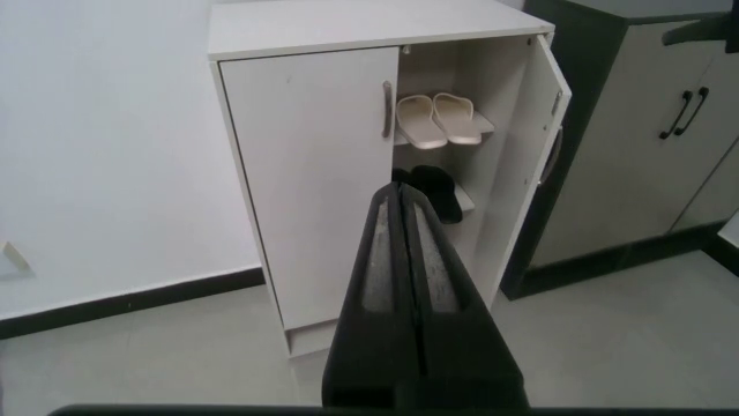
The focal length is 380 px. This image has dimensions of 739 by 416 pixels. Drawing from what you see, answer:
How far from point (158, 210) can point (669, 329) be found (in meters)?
1.516

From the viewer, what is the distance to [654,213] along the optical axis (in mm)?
1121

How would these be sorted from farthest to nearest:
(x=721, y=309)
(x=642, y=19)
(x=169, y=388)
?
(x=721, y=309), (x=169, y=388), (x=642, y=19)

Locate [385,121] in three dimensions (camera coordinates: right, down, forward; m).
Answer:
(0.028, -0.151, 0.620)

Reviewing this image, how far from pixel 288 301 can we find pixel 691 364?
1177mm

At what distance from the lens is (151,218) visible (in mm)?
952

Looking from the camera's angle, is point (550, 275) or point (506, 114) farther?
point (550, 275)

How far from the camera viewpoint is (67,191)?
0.845 metres

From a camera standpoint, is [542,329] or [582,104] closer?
[582,104]

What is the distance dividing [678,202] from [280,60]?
123.7 centimetres

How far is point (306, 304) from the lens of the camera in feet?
2.858

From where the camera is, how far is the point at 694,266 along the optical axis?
1.319 m

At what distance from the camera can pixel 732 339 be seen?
3.770ft

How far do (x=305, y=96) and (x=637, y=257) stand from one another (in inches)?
51.37

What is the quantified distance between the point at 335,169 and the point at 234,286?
0.696 metres

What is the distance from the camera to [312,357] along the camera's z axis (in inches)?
40.81

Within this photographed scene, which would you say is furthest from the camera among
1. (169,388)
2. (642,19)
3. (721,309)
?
(721,309)

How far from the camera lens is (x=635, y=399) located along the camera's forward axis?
1.006 metres

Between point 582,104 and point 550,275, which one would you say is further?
point 550,275

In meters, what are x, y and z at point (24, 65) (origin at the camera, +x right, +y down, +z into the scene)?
(-0.619, -0.269, 0.678)

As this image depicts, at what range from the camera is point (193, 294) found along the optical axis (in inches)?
44.94

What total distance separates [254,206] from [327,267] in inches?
9.26

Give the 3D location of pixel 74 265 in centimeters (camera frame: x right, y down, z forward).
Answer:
(-76.3, 13.3, 97.5)
